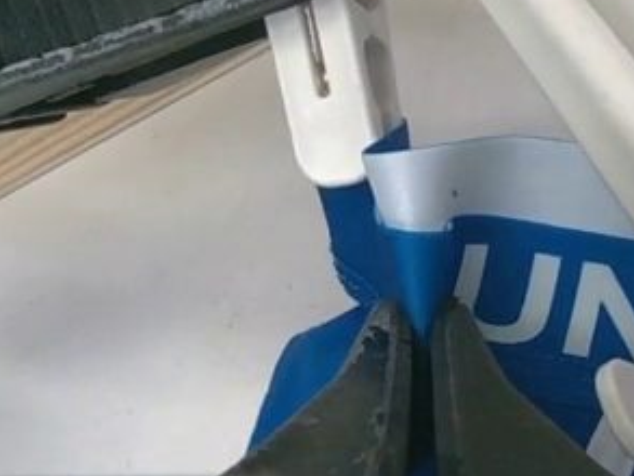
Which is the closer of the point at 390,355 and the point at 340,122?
the point at 390,355

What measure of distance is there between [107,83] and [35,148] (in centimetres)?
27.9

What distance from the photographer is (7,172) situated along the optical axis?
0.464 m

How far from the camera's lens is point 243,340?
12.89 inches

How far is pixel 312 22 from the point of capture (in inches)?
5.93

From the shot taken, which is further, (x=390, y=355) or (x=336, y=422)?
(x=390, y=355)

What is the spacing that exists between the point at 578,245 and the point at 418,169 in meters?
0.030

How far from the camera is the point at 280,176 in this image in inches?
14.13

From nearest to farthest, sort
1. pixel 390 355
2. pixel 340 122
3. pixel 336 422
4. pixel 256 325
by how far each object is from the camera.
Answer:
pixel 336 422 → pixel 390 355 → pixel 340 122 → pixel 256 325

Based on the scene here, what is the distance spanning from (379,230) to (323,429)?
0.057 metres

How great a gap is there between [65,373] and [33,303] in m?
0.051

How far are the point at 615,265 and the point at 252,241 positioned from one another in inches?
8.52

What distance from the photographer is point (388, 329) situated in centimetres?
12.8

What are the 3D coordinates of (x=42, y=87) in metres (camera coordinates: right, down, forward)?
(-0.045, -0.025, 0.158)

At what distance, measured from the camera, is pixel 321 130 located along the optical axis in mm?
152

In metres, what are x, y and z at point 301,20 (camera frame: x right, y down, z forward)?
(-0.002, -0.035, 0.150)

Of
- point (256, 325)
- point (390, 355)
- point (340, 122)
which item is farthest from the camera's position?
point (256, 325)

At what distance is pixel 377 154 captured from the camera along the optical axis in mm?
146

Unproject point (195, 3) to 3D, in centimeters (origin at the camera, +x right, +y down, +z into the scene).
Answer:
(-1.9, -3.7, 14.9)

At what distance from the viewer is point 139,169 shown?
42.0 cm

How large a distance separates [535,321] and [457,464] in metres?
0.071

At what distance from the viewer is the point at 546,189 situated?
0.146 m
